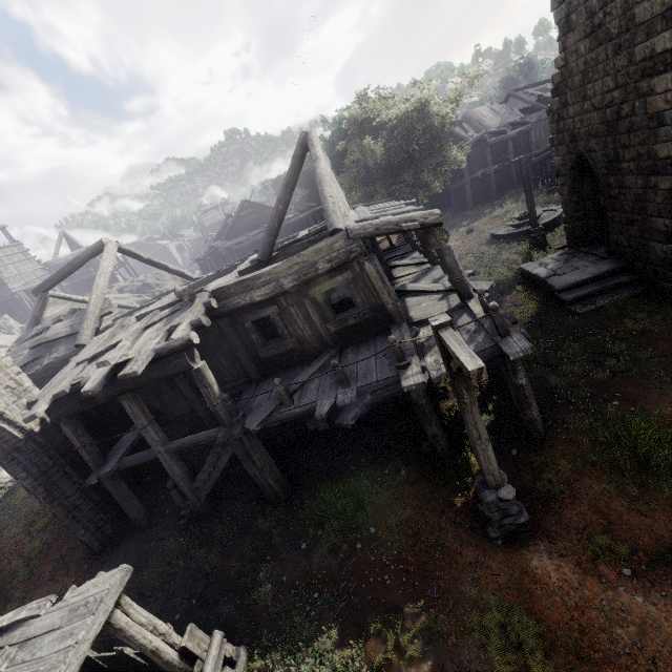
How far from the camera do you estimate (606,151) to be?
36.7ft

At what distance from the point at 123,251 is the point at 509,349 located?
1515 centimetres

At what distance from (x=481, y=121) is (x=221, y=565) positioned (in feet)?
133

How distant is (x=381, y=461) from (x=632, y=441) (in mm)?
5618

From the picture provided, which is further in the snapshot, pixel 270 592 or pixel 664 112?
pixel 664 112

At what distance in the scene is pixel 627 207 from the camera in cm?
1115

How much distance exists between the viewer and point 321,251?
361 inches

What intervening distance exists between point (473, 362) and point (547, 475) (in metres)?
5.30

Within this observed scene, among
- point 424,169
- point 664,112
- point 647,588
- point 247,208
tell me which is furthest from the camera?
point 247,208

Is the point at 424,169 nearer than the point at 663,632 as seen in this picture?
No

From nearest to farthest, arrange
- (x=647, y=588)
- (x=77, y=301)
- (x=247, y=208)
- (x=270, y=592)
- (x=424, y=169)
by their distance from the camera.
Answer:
(x=647, y=588), (x=270, y=592), (x=77, y=301), (x=424, y=169), (x=247, y=208)

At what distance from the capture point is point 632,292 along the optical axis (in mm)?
11539

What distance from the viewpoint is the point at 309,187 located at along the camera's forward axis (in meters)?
47.7

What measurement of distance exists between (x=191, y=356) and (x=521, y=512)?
7.91 metres

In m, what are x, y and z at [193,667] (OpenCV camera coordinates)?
(-2.40, 5.60, 5.68)

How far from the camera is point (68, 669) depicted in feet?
13.4

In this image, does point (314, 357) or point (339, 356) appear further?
point (314, 357)

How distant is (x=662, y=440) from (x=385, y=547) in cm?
590

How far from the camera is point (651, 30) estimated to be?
8.29 metres

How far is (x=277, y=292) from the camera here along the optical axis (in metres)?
9.63

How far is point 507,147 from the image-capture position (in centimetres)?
3019

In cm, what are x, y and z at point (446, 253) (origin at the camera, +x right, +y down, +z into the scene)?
(294, -219, 893)

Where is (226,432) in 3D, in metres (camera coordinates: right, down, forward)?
(-2.82, 2.47, 8.62)
